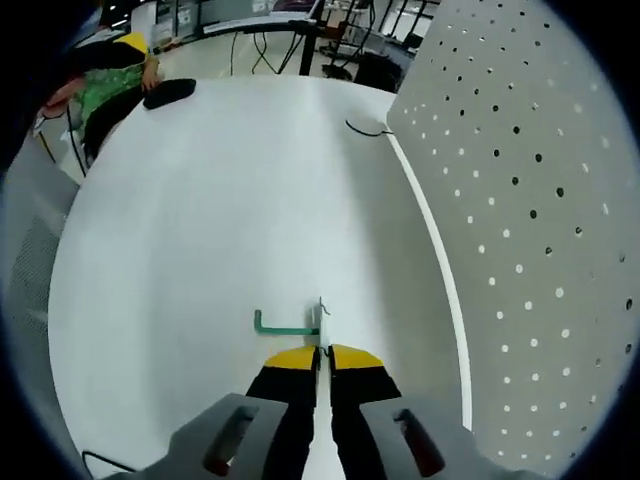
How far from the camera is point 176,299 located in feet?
0.377

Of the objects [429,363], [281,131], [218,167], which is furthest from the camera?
[281,131]

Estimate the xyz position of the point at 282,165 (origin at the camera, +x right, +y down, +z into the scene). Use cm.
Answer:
(-3.8, -7.6, 18.3)

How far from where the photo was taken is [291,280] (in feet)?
0.457

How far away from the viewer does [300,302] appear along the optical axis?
0.440 ft

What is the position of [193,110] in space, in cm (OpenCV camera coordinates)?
(-17.9, -18.9, 20.5)

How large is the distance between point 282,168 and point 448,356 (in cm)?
21.9

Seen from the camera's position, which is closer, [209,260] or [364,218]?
[209,260]

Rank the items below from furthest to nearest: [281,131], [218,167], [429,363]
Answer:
[281,131], [218,167], [429,363]

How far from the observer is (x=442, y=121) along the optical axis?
0.482 ft

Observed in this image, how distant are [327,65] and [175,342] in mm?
3332

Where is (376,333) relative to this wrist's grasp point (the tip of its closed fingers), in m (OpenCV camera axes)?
(0.025, 0.004, 0.007)

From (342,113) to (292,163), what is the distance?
137mm

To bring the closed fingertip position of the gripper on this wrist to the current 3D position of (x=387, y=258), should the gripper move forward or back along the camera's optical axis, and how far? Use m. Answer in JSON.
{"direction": "forward", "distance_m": 0.035}

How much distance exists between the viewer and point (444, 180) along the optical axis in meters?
0.160

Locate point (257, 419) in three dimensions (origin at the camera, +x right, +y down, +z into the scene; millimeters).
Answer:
(-20, 52, 46)

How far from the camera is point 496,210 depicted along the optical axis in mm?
109

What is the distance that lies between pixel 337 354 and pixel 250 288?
0.071 metres

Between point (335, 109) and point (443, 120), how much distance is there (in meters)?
0.163

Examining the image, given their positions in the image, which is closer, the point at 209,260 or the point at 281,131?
the point at 209,260

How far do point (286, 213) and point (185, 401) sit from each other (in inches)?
6.23

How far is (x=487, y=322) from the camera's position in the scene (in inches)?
4.51

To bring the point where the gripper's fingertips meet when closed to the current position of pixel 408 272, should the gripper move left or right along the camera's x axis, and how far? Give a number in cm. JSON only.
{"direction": "right", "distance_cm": 5.8}

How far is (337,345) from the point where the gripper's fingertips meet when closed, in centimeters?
2.4

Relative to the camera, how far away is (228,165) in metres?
0.171

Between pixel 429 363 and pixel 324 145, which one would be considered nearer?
pixel 429 363

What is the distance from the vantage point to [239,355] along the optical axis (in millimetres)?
111
